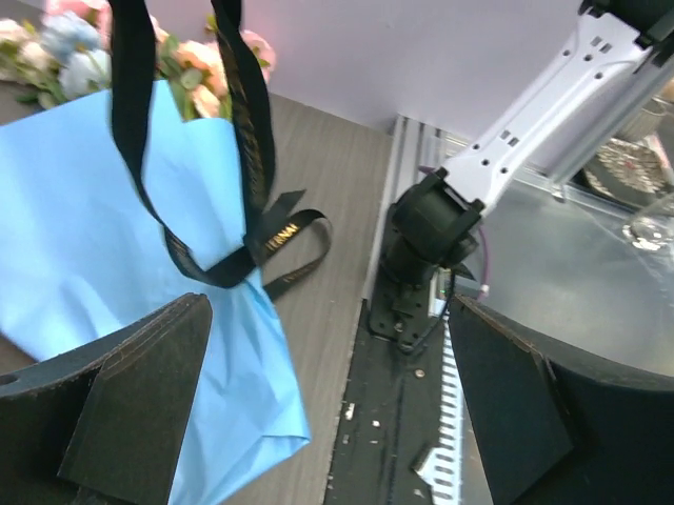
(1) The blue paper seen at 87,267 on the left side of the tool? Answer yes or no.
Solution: Yes.
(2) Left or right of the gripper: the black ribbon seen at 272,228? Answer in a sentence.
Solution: To center on the black ribbon seen at 272,228, the arm must translate left.
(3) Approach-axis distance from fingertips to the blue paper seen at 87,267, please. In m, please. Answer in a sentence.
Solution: The forward distance from the fingertips along the gripper's pointing direction to the blue paper seen at 87,267 is 0.127 meters.
